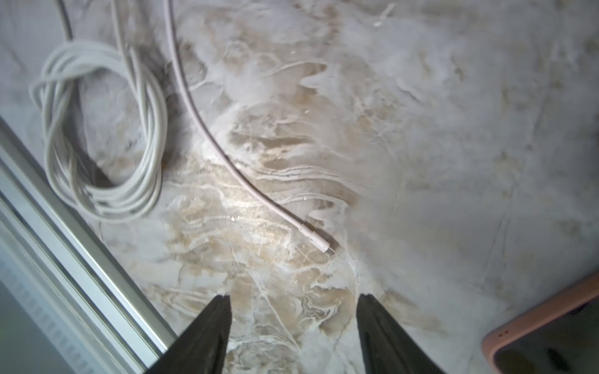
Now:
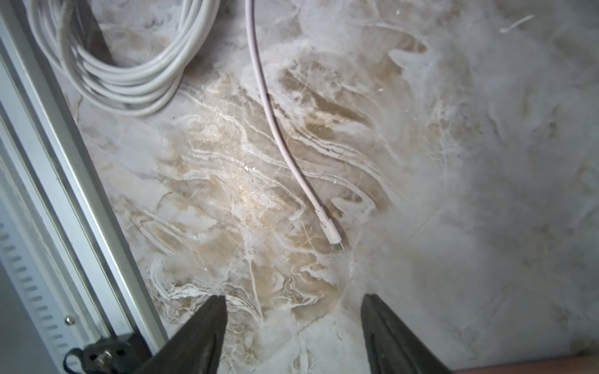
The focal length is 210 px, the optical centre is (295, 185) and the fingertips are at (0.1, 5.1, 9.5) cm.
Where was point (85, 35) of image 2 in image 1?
[89, 174]
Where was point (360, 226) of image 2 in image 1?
[342, 226]
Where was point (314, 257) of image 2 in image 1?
[317, 270]
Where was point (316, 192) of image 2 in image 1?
[294, 214]
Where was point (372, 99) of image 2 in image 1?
[304, 121]
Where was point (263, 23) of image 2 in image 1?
[203, 108]
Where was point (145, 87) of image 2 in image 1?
[137, 192]
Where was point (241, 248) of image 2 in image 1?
[254, 288]
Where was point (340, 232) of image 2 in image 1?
[327, 239]
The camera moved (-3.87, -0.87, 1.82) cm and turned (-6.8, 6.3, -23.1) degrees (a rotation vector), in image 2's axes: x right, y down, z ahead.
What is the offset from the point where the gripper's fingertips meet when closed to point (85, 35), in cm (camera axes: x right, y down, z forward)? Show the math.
Match in image 1: (89, 174)
Lens distortion: small
With the camera's turn undone = (89, 174) rotated by (6.8, -6.3, 23.1) degrees = (59, 47)
Disparity in x = 59 - 85 = -26 px
Pixels from centre = 59 - 295 = -236 px
Depth = (focal length * move right - pixels from centre * move ahead) / disparity = (210 * (-3.87) - (-236) * 1.82) / (-26) = (-812.7 - (-429.52)) / (-26) = -383.18 / (-26) = 14.7 cm
Right of the camera: about -14.8 cm
Down from the camera: about -9.9 cm
From the fingertips = (right, down, depth) - fingertips = (-14.8, -9.9, 14.7) - (0.1, 5.1, 9.5) = (-14.9, -15.0, 5.2) cm
Between the fingers? no
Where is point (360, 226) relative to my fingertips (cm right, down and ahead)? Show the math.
Match in image 1: (342, 226)
Lens distortion: small
With the camera's turn undone = (342, 226) rotated by (6.8, -6.3, 23.1) degrees = (304, 211)
Disparity in x = 304 - 360 = -56 px
Pixels from centre = 304 - 295 = 9 px
Depth = (focal length * move right - pixels from centre * move ahead) / disparity = (210 * (-3.87) - 9 * 1.82) / (-56) = (-812.7 - 16.38) / (-56) = -829.08 / (-56) = 14.8 cm
Right of the camera: about 4.6 cm
Down from the camera: about 2.7 cm
From the fingertips = (right, down, depth) - fingertips = (4.6, 2.7, 14.8) - (0.1, 5.1, 9.5) = (4.5, -2.4, 5.3) cm
Between the fingers? no
